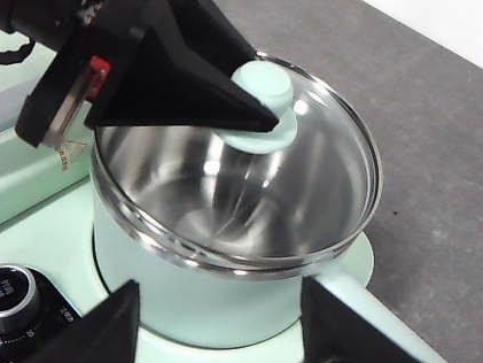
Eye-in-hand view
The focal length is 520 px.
<question>Would you disagree or agree with calling it a mistake to say the knob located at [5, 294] is right of the gripper from the camera's view?</question>
<answer>Agree.</answer>
<question>Taking error as where the robot ended minus where it should be, in image x increasing rightward: if it should be at the lid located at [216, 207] but ended at the knob, is the error positive or negative?</question>
<answer>Negative.</answer>
<question>With image rows numbered from the top starting at zero, is the row number of the knob smaller than that of the lid?</question>
<answer>No.</answer>
